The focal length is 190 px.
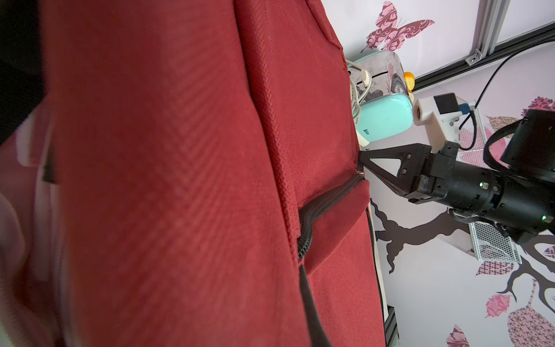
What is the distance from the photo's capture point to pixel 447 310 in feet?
1.96

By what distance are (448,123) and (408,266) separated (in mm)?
602

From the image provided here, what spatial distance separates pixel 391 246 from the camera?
70.9 centimetres

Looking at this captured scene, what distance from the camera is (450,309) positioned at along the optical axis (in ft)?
1.95

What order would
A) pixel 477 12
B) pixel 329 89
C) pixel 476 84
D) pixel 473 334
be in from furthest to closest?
pixel 476 84
pixel 473 334
pixel 477 12
pixel 329 89

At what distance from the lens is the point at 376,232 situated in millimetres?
742

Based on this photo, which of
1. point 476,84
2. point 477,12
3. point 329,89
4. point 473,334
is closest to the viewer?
point 329,89

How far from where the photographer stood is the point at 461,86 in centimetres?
65.5

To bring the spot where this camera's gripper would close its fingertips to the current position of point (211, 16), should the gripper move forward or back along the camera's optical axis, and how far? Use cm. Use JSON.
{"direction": "back", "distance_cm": 3.6}

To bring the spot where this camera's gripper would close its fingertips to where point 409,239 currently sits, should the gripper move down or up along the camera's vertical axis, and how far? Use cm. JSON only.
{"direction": "down", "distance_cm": 18.5}

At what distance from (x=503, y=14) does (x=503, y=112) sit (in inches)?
9.90

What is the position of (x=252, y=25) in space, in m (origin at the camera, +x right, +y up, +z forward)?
(-0.009, 0.047, 0.068)

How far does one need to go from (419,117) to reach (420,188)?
0.12 m

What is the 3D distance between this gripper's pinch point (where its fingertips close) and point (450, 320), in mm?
817

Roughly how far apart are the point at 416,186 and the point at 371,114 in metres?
0.35

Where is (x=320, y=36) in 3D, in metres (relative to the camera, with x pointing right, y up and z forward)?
(0.046, 0.136, 0.214)

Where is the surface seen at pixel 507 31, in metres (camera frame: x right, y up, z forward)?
(0.664, 0.370, 0.560)

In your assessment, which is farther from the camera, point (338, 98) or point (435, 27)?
point (435, 27)

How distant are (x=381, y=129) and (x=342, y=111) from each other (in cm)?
45.5

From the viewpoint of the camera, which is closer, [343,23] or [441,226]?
[343,23]

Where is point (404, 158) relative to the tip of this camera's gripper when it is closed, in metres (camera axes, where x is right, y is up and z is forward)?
(0.169, 0.063, 0.167)

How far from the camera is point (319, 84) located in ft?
0.60

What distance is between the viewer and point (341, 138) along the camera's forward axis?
0.22 m

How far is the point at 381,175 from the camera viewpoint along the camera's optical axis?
27.2cm

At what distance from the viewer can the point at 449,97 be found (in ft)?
0.86

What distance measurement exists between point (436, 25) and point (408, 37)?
0.07m

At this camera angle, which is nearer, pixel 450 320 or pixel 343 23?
pixel 343 23
